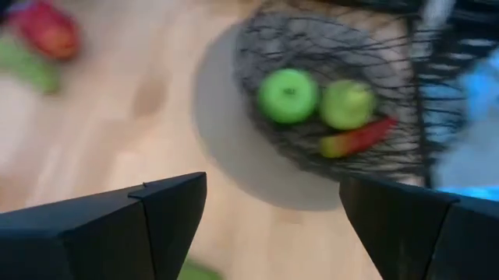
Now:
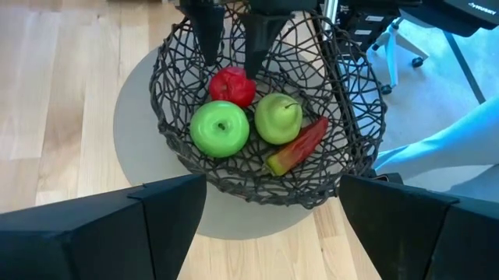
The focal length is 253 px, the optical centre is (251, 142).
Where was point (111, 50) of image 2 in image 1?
[201, 35]
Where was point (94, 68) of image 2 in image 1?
[184, 50]
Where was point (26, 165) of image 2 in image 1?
[115, 125]
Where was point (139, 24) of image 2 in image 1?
[231, 15]
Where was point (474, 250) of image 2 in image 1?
on the gripper
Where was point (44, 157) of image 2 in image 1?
[129, 121]
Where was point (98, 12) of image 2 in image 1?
[196, 0]
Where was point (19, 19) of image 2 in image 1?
out of view
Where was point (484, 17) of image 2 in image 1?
out of view
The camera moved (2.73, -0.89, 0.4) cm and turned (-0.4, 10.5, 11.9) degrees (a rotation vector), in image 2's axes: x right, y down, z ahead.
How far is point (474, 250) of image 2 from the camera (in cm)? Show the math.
In image 1: it moves with the camera, so can't triangulate
Estimated depth ≈ 5.5 cm
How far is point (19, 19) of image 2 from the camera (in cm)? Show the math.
In image 1: out of view, so can't triangulate
Estimated depth ≈ 41.2 cm
